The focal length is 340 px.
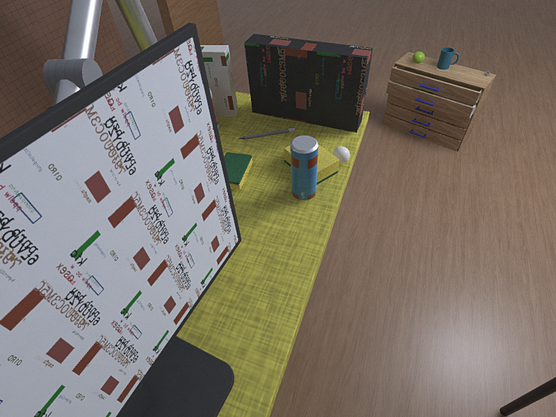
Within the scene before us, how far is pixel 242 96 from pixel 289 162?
350 mm

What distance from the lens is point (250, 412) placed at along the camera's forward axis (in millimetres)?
469

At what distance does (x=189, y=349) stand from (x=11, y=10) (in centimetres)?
83.5

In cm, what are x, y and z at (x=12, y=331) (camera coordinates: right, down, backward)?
(-18.9, 8.7, -24.5)

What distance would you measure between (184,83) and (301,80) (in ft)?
1.84

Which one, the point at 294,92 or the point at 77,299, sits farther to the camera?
the point at 294,92

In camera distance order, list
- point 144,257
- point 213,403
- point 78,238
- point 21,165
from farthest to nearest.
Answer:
point 213,403 → point 144,257 → point 78,238 → point 21,165

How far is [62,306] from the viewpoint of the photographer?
10.98 inches

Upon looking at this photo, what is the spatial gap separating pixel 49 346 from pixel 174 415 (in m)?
0.25

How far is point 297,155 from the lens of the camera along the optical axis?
2.094 feet

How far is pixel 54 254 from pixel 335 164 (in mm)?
590

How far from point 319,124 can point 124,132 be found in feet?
2.24

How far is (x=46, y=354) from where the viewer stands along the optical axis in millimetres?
278

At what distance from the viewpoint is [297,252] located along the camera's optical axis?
0.64 metres

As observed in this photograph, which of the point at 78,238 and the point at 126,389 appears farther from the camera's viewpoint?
the point at 126,389

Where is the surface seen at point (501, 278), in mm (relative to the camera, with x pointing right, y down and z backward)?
(991, 310, -1529)

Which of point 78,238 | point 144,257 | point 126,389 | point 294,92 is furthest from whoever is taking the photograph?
point 294,92

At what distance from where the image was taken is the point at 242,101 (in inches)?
39.71

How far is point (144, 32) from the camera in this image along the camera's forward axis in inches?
30.94

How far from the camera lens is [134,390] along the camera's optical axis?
0.41 metres

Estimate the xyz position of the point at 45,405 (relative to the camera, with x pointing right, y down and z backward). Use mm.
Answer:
(-198, 168, -294)

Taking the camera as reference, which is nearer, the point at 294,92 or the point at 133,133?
the point at 133,133

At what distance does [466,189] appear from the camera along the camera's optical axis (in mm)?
1901
